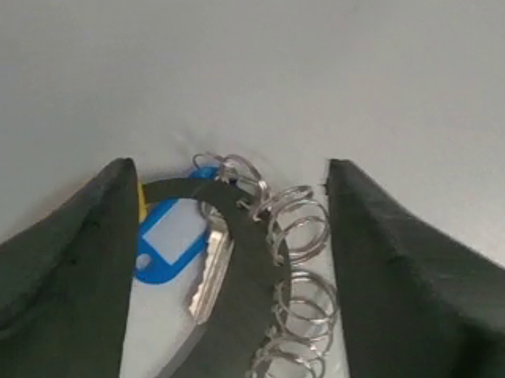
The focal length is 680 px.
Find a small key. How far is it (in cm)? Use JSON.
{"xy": [218, 232], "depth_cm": 24.1}
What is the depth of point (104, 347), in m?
0.111
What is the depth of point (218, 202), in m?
0.243
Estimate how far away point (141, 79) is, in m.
0.251
